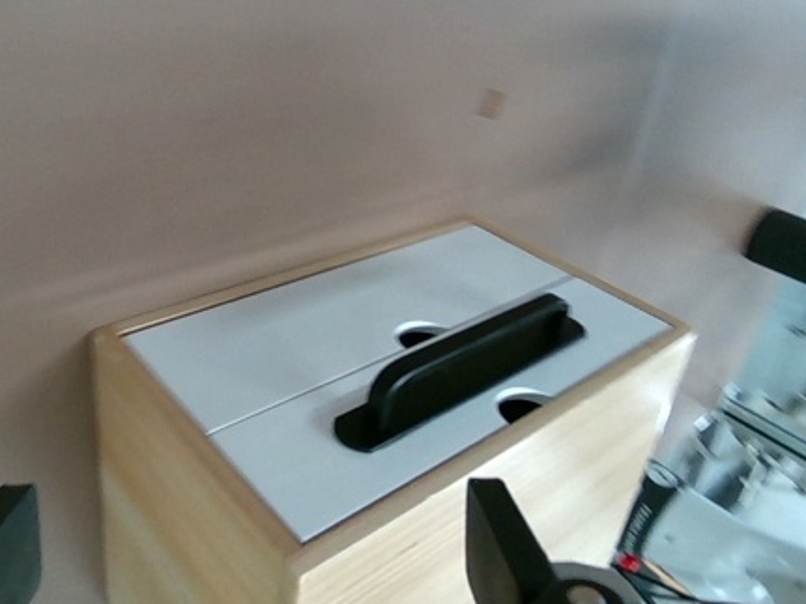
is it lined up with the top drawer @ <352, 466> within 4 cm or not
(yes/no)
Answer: no
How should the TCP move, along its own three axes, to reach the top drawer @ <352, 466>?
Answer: 3.5 cm right; 7.3 cm down; 18.1 cm forward
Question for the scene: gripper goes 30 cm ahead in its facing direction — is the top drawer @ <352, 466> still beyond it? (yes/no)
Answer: no
